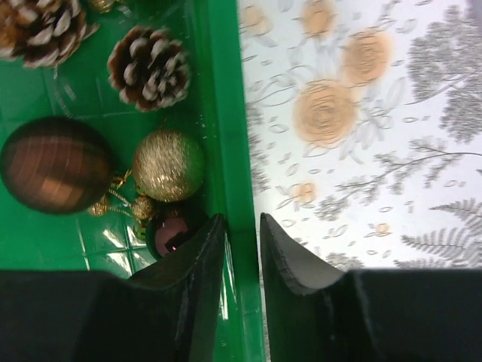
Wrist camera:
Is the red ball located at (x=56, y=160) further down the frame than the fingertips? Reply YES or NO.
NO
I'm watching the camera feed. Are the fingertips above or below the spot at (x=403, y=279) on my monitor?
above
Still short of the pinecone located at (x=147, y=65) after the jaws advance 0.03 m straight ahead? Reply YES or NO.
YES
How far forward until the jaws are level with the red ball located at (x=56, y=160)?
approx. 0.009 m
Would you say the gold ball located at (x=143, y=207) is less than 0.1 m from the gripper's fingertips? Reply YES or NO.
YES
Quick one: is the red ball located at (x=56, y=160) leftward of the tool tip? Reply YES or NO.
YES
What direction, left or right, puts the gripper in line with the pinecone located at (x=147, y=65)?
left
